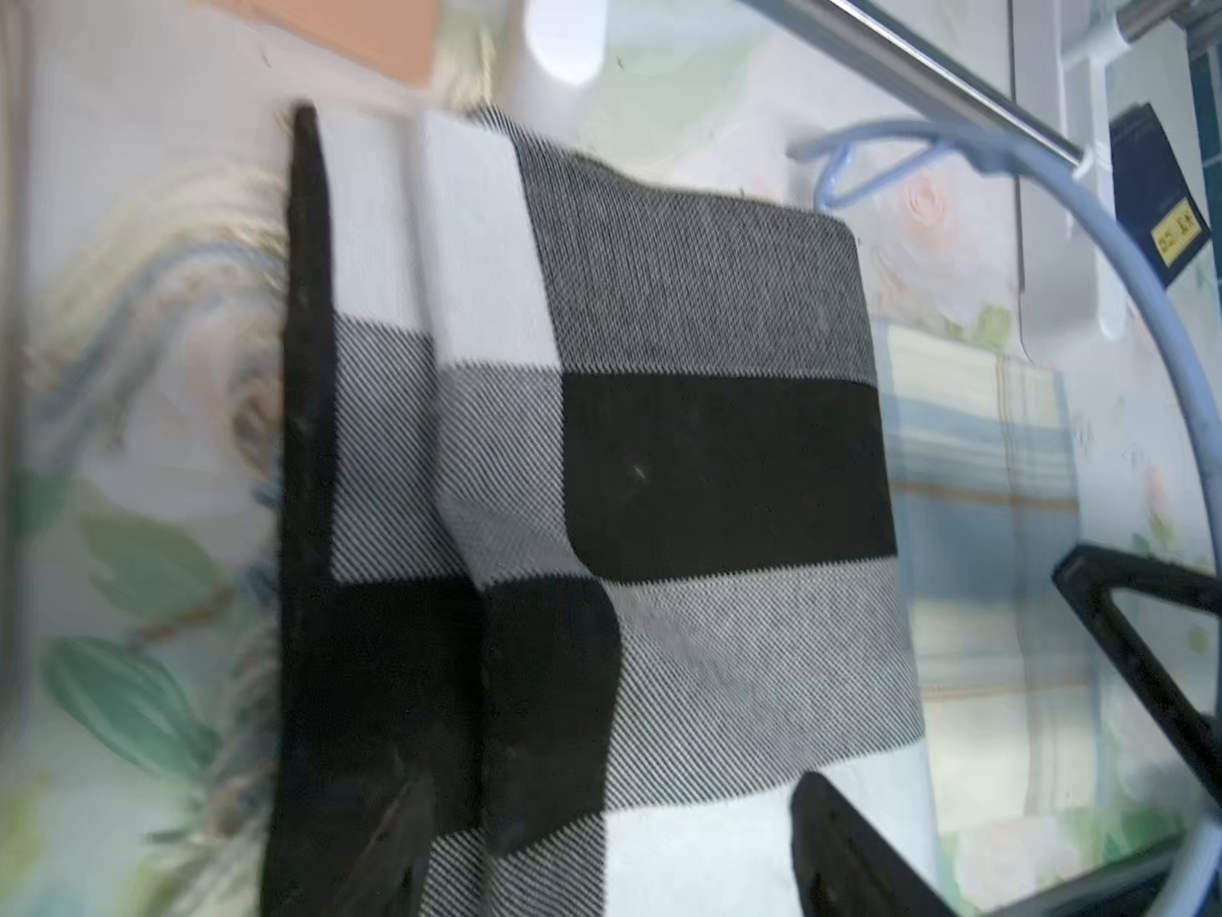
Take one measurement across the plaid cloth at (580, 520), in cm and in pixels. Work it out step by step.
True size ~ 23.5 cm
Endpoints: (284, 511), (893, 530)
Size in pixels = sqrt((893 - 284)**2 + (530 - 511)**2) = 609 px
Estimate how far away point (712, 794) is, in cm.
18.0
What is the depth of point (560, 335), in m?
0.185
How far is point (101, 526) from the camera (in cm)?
15.3
